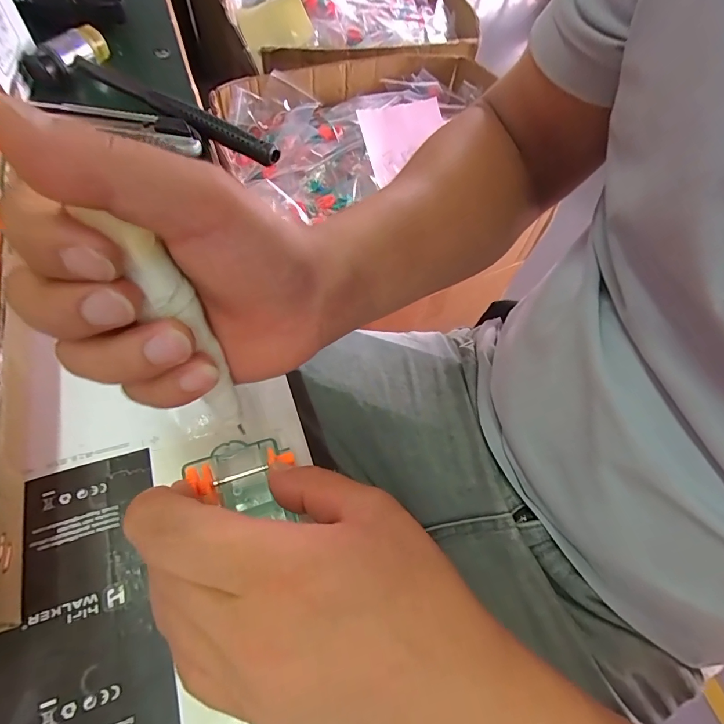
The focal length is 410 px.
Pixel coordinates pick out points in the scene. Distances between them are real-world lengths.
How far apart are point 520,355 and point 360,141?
1.907 ft

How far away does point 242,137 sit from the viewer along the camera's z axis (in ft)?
1.15

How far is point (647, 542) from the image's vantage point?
224mm

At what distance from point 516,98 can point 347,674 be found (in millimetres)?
324

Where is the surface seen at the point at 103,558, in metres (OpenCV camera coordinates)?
(-0.127, 0.097, 0.203)

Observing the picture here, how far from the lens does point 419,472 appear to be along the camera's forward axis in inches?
14.33

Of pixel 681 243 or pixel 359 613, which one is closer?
pixel 359 613

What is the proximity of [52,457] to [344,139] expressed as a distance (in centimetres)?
69.9

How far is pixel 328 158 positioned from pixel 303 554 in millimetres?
711

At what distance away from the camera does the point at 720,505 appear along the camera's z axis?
0.634ft

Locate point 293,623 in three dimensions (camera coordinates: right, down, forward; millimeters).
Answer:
(-22, 82, 130)

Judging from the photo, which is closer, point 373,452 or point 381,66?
point 373,452

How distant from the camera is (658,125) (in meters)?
0.18

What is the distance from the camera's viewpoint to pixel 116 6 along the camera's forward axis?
1.362ft

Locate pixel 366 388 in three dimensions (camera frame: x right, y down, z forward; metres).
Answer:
(0.004, 0.025, 0.379)

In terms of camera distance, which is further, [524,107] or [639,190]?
[524,107]

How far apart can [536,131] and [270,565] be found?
0.30 metres

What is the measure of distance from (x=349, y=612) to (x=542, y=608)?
228 mm

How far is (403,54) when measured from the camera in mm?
842

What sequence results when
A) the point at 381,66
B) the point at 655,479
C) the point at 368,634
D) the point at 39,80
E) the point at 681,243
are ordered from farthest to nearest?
the point at 381,66, the point at 39,80, the point at 655,479, the point at 681,243, the point at 368,634

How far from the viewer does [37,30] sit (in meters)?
0.39

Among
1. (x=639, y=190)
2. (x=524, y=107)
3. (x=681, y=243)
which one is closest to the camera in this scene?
(x=681, y=243)

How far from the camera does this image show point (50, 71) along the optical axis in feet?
1.18
